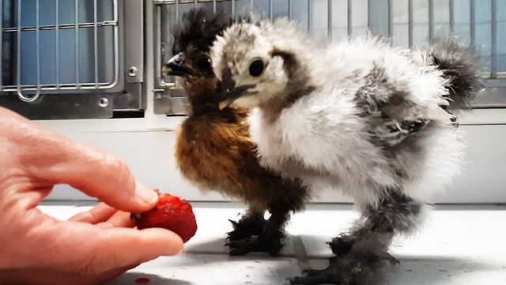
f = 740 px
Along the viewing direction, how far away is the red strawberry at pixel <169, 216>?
14.2 inches.
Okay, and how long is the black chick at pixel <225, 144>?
5.9 inches.
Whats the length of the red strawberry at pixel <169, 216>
1.2 inches.
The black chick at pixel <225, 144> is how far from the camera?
16.7 inches.
